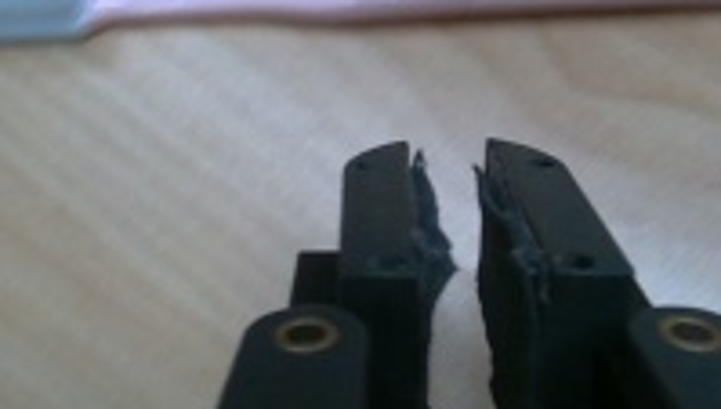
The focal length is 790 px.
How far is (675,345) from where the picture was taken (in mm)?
69

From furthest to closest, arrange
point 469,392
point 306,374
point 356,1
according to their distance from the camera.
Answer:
point 356,1 > point 469,392 > point 306,374

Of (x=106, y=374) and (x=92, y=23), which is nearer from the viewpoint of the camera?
(x=106, y=374)

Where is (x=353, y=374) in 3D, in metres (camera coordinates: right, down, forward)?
(-0.001, 0.014, 0.065)

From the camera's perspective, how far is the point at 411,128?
0.144m

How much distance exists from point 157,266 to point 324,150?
0.036 m

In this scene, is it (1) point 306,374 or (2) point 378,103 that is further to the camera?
(2) point 378,103

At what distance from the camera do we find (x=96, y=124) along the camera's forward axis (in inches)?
6.02

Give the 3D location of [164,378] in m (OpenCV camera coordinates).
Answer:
(-0.033, 0.029, 0.134)

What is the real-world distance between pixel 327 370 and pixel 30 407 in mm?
90

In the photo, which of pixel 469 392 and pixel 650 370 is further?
pixel 469 392

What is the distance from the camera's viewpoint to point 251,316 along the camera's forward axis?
136 mm

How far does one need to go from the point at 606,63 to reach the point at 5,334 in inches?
4.65

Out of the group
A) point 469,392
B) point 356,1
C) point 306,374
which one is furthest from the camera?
point 356,1

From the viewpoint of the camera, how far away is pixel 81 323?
0.139 m

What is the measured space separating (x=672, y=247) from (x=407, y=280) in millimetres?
74

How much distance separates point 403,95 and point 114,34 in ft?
0.202

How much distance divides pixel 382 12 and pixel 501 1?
0.023 metres

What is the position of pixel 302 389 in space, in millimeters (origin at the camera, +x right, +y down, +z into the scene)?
(-5, 15, 64)

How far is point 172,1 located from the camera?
0.515 ft

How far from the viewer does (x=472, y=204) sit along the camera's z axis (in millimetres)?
132

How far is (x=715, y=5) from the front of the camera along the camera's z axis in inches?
5.67

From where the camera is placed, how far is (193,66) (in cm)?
15.4
